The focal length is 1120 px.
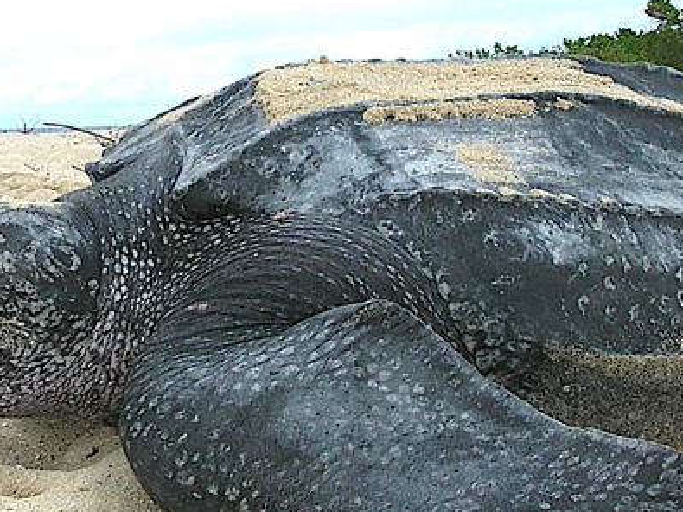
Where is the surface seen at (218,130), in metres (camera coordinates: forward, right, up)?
(1.96, -0.21, 0.21)

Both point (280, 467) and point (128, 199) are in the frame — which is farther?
point (128, 199)

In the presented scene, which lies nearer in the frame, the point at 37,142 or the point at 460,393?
the point at 460,393

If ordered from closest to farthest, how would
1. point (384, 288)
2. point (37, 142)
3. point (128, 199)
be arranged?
point (384, 288) → point (128, 199) → point (37, 142)

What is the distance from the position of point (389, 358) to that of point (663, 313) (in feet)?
1.51

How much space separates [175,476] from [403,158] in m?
0.60

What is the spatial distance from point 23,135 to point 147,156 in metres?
7.86

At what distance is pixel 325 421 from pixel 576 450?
1.02 feet

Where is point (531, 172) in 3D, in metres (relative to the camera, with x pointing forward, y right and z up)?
(1.73, 0.30, 0.13)

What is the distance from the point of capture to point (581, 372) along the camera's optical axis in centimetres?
162

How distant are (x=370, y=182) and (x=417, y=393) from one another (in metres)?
0.41

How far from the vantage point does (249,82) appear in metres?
2.17

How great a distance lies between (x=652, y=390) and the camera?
1.64 meters

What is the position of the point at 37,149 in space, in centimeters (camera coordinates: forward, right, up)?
(755, -194, 68)

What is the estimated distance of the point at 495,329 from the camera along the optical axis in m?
1.62

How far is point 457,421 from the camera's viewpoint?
139 cm

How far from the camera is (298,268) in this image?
1.64 m

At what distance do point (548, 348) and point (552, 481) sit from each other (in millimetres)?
340

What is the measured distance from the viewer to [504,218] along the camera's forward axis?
1.64 meters

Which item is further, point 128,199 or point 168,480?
point 128,199

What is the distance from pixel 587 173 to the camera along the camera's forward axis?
175 centimetres

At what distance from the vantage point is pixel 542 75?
83.5 inches

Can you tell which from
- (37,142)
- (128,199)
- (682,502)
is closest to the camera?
(682,502)
